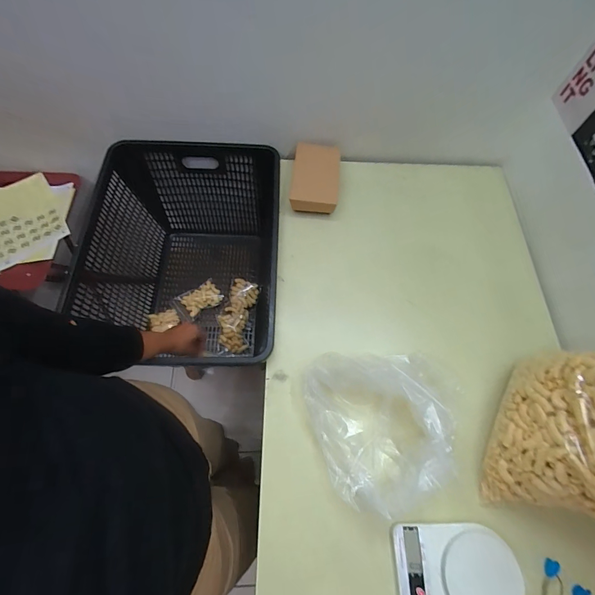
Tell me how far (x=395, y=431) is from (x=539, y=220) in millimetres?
723

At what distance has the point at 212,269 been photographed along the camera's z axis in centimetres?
105.5

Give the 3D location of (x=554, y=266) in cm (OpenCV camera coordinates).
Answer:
(70.5, -8.4, 90.4)

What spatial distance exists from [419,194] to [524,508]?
2.202ft

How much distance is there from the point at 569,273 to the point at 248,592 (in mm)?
1354

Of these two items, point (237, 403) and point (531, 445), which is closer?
point (531, 445)

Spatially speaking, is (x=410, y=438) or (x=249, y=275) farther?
(x=249, y=275)

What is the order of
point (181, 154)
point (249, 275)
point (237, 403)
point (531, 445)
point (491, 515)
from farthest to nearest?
point (237, 403) → point (249, 275) → point (181, 154) → point (491, 515) → point (531, 445)

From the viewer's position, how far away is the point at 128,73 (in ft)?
2.30

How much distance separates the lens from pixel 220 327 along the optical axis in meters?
0.95

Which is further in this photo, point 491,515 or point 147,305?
point 147,305

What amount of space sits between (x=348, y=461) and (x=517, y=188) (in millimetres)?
852

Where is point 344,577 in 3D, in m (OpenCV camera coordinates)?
(0.074, 0.441, 0.520)

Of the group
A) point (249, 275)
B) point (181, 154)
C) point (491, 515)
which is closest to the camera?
point (491, 515)

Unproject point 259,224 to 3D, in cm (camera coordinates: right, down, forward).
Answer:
(-12.3, -23.6, 106.8)

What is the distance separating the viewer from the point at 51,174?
0.93m

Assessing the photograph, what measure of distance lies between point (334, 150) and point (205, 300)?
54.4 centimetres

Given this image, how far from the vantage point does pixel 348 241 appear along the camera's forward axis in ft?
2.62

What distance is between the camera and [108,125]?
84.1 cm

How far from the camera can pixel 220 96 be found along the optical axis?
69.0 cm

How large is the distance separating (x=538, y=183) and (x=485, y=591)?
89.8 centimetres

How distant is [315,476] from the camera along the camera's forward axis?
1.890 feet

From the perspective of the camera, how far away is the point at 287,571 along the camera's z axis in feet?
1.73
